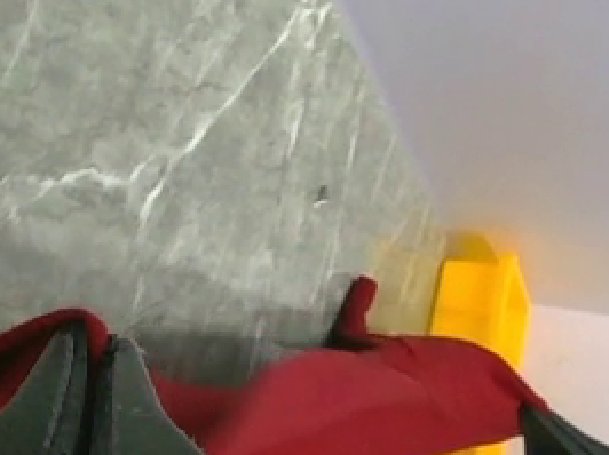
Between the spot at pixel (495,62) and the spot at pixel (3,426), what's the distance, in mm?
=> 465
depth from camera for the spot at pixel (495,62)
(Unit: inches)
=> 20.7
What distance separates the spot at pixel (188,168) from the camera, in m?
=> 0.347
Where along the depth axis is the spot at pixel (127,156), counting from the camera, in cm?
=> 30.2
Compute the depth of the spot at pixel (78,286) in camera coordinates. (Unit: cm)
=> 28.5
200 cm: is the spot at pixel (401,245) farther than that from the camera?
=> no
